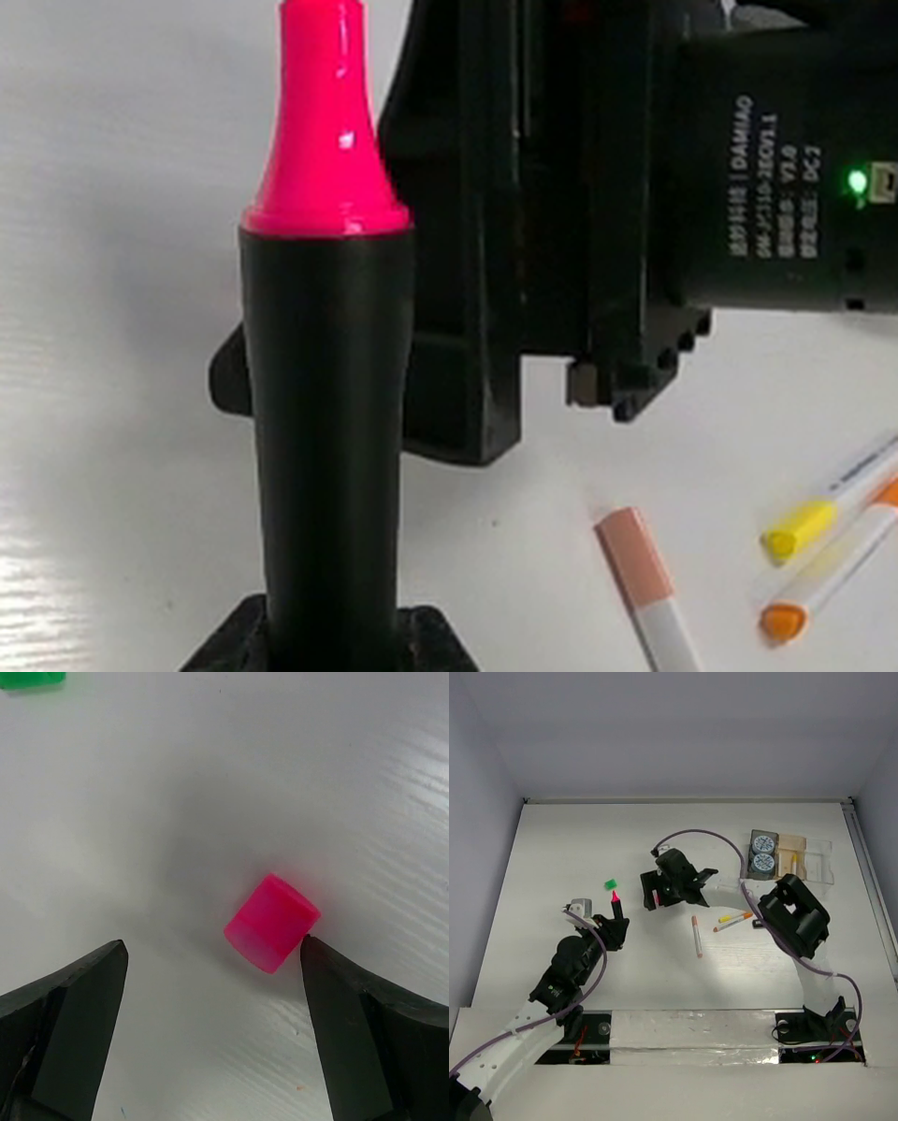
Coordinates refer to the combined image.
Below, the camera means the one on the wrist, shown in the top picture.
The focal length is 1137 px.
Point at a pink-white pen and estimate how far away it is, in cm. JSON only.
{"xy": [676, 659], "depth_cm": 33.5}
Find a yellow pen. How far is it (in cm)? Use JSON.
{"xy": [838, 493], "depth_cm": 41.2}
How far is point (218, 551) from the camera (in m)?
0.276
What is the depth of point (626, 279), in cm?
21.5
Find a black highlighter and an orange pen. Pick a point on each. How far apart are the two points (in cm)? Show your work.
Black highlighter: pixel (337, 455), depth ≈ 10.9 cm
Orange pen: pixel (844, 571), depth ≈ 39.4 cm
Gap in the image plane ≈ 16.7 cm
Depth gap = 39.4 − 10.9 = 28.5 cm
Distance = √(gap in the image plane² + depth gap²) = √(16.7² + 28.5²) = 33.0 cm
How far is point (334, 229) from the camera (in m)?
0.102
